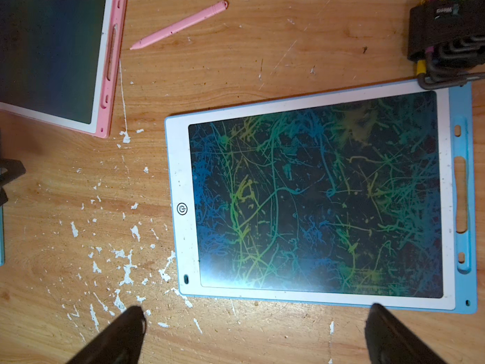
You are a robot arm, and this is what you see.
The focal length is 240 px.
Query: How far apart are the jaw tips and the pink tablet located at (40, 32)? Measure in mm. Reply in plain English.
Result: The pink tablet located at (40, 32) is located 424 mm from the end effector's fingertips.
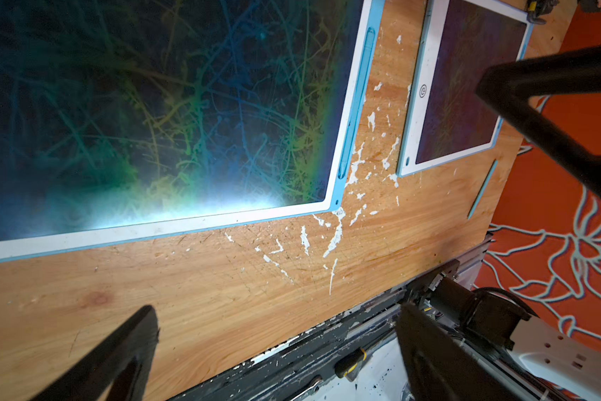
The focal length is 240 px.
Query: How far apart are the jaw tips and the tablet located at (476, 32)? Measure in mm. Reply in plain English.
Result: The tablet located at (476, 32) is located 385 mm from the end effector's fingertips.
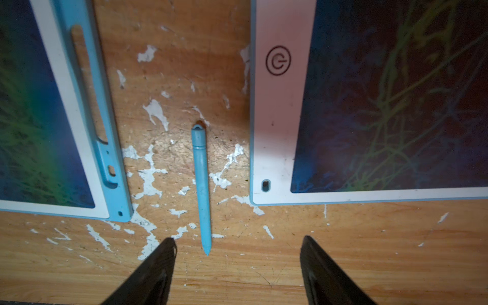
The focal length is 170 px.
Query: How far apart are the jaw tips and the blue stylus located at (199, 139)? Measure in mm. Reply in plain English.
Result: The blue stylus located at (199, 139) is located 64 mm from the end effector's fingertips.
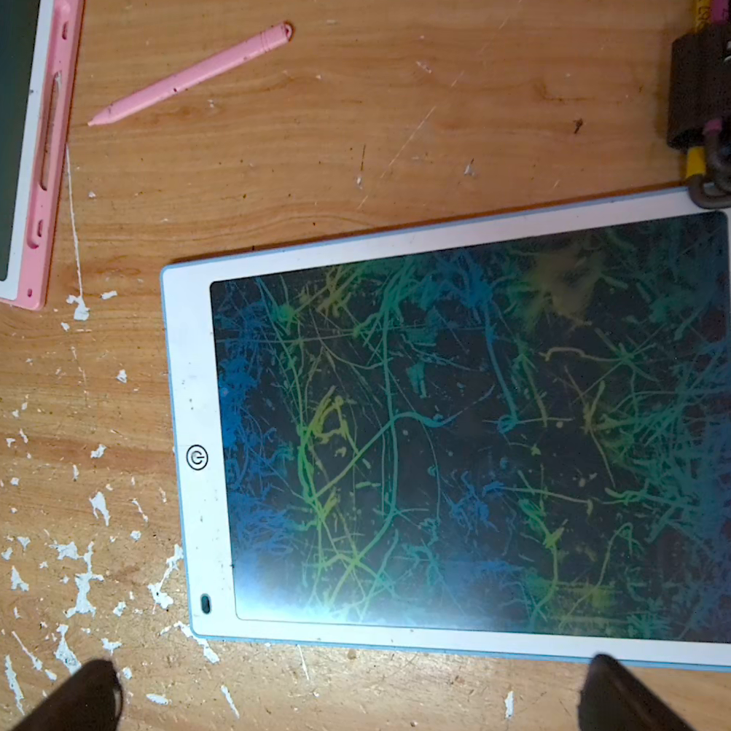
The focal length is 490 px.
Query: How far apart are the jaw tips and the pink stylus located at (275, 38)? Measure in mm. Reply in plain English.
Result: The pink stylus located at (275, 38) is located 266 mm from the end effector's fingertips.
